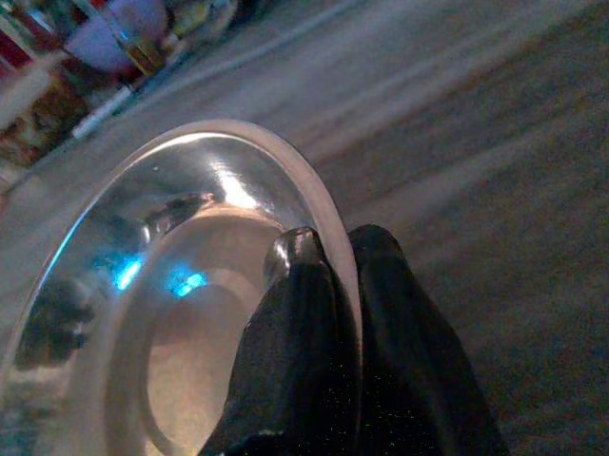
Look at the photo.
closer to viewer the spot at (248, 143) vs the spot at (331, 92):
the spot at (248, 143)
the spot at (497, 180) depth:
13 centimeters
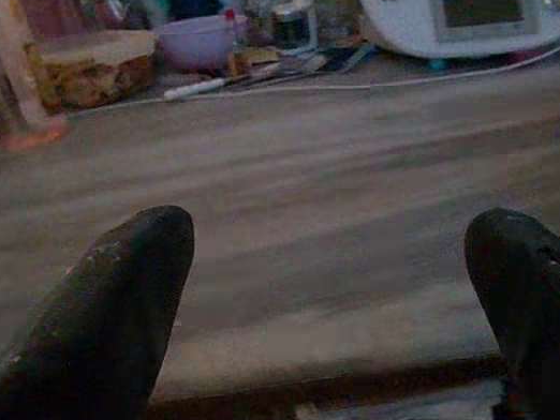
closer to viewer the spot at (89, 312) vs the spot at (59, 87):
the spot at (89, 312)
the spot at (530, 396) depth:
7 centimeters
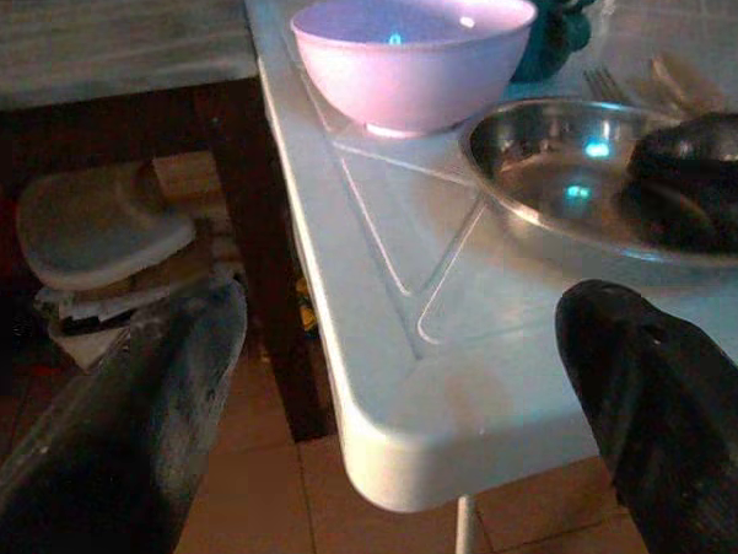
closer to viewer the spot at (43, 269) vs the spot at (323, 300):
the spot at (323, 300)
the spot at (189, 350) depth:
7 centimeters
